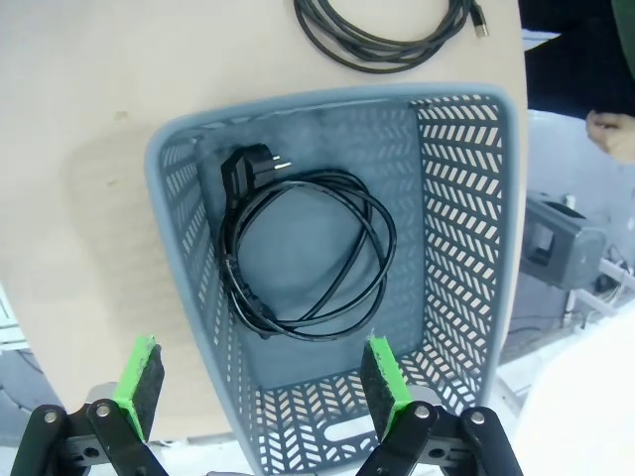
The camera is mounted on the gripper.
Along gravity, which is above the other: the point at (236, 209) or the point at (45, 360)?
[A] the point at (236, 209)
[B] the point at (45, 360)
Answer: A
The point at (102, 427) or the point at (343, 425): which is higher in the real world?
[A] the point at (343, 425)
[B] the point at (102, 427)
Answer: B
